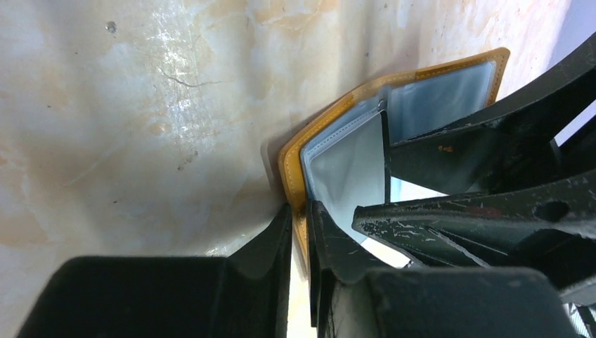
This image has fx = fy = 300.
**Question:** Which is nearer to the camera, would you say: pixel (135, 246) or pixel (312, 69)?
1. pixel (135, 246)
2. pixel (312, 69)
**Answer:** 1.

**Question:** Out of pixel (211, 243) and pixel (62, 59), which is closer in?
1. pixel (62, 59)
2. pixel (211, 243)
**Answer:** 1.

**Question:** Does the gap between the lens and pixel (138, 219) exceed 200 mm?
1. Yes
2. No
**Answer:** 2.

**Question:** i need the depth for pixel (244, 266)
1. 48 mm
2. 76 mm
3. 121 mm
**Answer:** 2.

